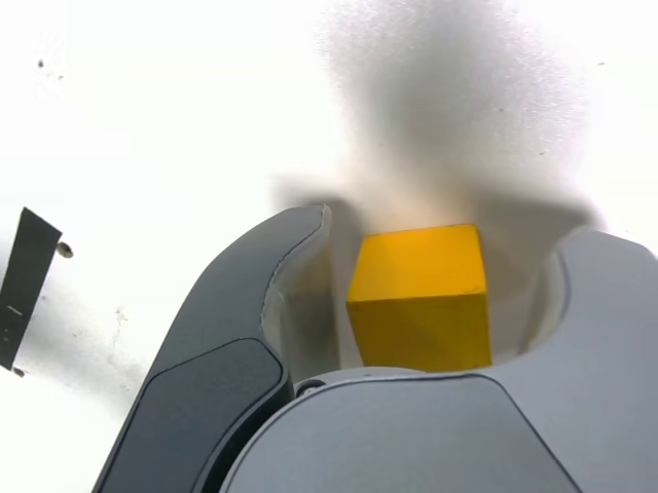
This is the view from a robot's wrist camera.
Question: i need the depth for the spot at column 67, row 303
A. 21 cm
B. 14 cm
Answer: A

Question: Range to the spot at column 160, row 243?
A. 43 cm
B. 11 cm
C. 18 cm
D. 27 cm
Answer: C

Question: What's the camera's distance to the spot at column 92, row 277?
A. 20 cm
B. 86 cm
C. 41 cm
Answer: A

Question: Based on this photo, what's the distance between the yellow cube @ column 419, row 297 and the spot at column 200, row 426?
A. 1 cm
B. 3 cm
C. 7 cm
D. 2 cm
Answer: C

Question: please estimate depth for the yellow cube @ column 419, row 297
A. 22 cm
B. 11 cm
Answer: B

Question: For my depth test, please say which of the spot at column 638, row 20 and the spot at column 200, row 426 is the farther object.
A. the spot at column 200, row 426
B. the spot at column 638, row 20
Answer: B

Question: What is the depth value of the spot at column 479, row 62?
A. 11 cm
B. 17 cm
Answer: A

